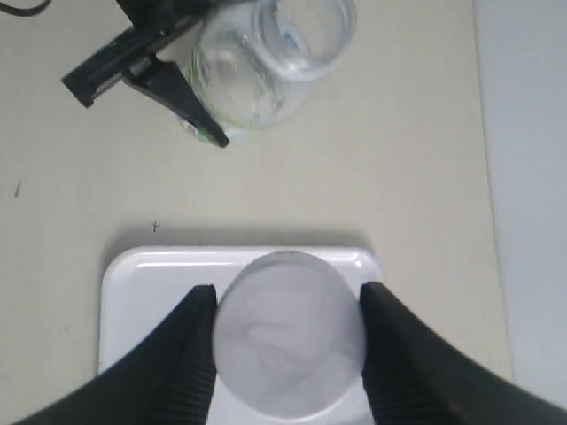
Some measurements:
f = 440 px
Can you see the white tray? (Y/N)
Y
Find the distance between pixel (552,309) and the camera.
About 17.8 inches from the camera.
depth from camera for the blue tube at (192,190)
There isn't a blue tube in this view.
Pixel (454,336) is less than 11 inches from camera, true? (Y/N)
N
